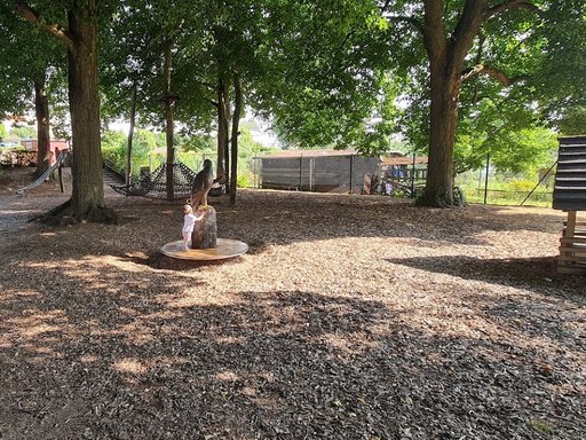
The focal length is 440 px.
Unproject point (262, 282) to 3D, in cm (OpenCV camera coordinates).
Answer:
(-35, 71, 502)

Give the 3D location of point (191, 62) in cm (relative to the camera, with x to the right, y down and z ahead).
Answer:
(-336, -522, 1449)

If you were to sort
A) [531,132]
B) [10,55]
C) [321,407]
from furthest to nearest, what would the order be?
[531,132], [10,55], [321,407]

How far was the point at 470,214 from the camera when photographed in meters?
10.5

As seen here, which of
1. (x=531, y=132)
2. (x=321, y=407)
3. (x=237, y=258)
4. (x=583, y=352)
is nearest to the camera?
(x=321, y=407)

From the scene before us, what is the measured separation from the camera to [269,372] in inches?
115

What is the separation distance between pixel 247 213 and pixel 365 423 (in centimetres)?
850

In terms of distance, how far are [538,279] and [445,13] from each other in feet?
34.7

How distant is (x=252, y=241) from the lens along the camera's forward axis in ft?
24.4

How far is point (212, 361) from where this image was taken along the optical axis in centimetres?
307

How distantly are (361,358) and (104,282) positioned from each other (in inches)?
127

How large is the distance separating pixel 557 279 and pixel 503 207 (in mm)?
7945

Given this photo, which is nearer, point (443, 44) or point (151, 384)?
point (151, 384)

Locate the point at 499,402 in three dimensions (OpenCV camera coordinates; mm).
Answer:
(1176, 1042, 2578)

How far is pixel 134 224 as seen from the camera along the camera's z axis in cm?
892

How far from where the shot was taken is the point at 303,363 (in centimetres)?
305

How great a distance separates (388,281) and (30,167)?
2350 cm

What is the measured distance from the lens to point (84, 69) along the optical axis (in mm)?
8449

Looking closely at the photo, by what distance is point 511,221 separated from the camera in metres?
9.89

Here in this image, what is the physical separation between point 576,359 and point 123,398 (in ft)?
9.90

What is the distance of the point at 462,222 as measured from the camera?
9452 mm

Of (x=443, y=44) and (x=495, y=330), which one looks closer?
(x=495, y=330)

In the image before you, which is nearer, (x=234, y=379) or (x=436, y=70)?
(x=234, y=379)
